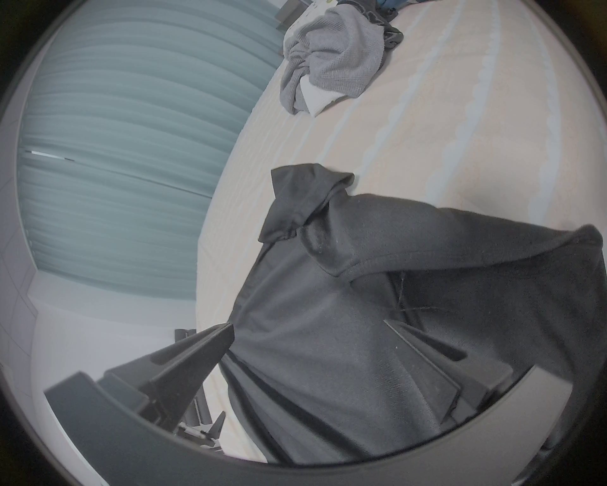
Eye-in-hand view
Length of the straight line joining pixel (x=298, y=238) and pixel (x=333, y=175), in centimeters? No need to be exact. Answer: approx 9 cm
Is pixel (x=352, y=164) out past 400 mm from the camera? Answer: nope
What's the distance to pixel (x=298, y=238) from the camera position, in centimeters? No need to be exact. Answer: It's roughly 21 cm from the lens.
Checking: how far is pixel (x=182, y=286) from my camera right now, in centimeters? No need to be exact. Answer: Depth: 183 cm.
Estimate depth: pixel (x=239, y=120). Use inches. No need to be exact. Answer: It's roughly 41 in from the lens.
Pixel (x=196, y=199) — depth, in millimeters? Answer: The depth is 1281 mm.
